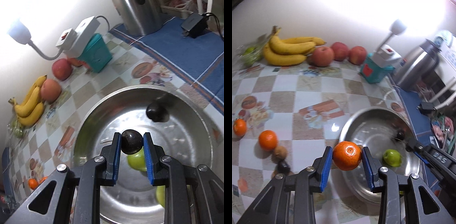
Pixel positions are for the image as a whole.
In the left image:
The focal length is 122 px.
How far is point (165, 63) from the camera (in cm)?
25.1
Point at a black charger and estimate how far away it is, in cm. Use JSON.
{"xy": [195, 24], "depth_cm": 22.5}
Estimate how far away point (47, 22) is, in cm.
28.2
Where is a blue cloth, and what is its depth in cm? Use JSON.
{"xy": [201, 57], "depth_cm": 22.5}
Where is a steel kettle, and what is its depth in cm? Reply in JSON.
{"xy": [133, 1], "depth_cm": 24.5}
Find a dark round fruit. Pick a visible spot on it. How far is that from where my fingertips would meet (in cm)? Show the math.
Where the fingertips would meet: pixel (131, 138), depth ~ 12.9 cm
Dark round fruit: pixel (131, 141), depth ~ 12.0 cm
Forward = object depth - fingertip depth = 12.0 - 12.9 = -0.9 cm
Right of the fingertips ~ 0.0 cm
Down from the fingertips ~ 0.1 cm
Distance = sqrt(forward**2 + right**2 + down**2) = sqrt((-0.9)**2 + 0.0**2 + 0.1**2) = 0.9 cm
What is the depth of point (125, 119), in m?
0.225
